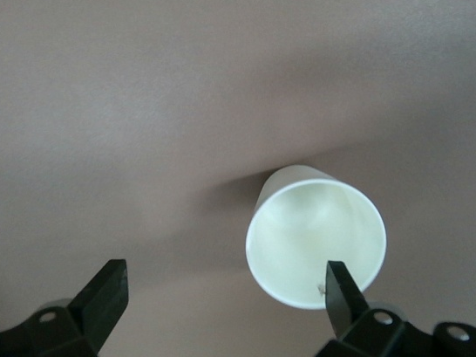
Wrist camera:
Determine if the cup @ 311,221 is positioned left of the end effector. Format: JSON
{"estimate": false}
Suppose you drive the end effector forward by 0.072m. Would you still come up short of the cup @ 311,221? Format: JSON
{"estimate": true}
